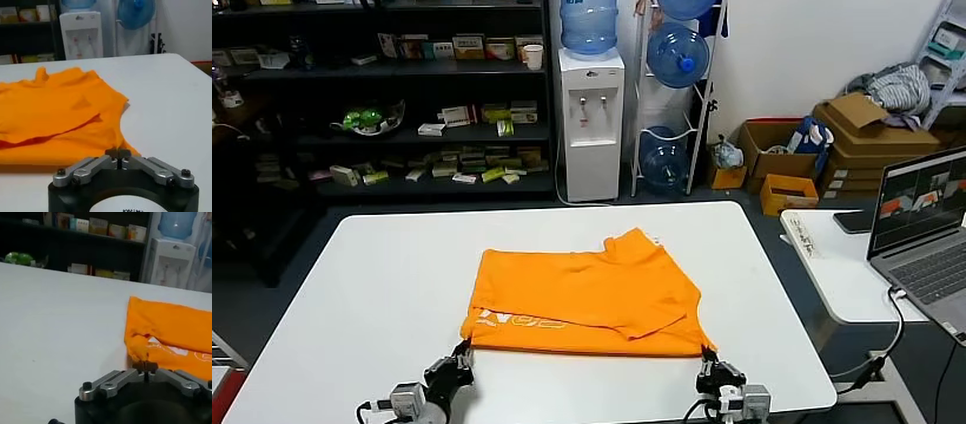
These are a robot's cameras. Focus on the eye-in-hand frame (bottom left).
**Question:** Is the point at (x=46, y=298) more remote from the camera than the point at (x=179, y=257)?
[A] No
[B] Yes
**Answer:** A

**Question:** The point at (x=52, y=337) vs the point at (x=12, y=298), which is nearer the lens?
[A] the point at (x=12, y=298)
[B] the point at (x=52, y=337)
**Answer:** B

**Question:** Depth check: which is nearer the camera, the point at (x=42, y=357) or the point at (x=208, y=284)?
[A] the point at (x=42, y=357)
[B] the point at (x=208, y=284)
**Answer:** A

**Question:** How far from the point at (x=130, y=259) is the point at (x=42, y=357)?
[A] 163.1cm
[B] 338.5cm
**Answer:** A

